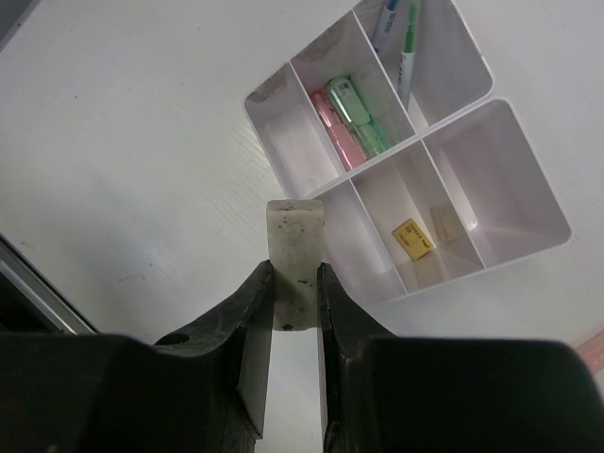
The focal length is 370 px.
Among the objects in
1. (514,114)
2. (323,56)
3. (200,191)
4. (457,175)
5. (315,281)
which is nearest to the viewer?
(315,281)

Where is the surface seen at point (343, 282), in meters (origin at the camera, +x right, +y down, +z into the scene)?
(0.032, 0.056, 0.350)

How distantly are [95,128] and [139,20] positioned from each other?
0.386 feet

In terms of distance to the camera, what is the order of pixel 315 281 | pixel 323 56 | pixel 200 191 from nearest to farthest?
pixel 315 281
pixel 323 56
pixel 200 191

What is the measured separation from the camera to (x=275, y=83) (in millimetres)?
287

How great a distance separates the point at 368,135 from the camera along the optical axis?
332 millimetres

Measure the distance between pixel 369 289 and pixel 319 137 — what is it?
147mm

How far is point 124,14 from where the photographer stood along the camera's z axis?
0.37 metres

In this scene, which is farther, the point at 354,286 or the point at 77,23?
the point at 77,23

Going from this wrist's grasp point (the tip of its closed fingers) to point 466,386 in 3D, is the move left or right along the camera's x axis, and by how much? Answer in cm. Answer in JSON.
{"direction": "right", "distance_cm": 1.9}

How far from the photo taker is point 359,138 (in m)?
0.33

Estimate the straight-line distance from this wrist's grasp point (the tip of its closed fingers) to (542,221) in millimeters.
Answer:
173

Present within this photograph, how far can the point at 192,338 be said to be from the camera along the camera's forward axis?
0.241 ft

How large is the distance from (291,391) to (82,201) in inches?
11.22

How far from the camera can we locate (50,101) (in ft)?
1.24

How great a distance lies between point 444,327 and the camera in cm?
34.6

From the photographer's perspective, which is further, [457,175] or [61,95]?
[61,95]

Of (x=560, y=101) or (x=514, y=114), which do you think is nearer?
(x=514, y=114)

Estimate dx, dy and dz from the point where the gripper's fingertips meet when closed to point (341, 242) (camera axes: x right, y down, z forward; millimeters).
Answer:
(35, -2, 202)

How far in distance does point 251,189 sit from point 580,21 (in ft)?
1.11

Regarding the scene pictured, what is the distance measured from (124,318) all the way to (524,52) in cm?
46.5

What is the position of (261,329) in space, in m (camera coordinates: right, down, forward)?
(-0.012, 0.026, 0.092)

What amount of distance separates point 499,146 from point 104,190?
1.180 feet

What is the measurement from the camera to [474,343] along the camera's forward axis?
3.3 cm

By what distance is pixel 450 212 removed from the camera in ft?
0.82

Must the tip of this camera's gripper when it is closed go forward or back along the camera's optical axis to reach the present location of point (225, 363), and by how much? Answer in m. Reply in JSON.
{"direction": "back", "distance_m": 0.093}

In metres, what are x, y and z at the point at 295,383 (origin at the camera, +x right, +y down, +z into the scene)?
(-0.014, 0.156, 0.359)
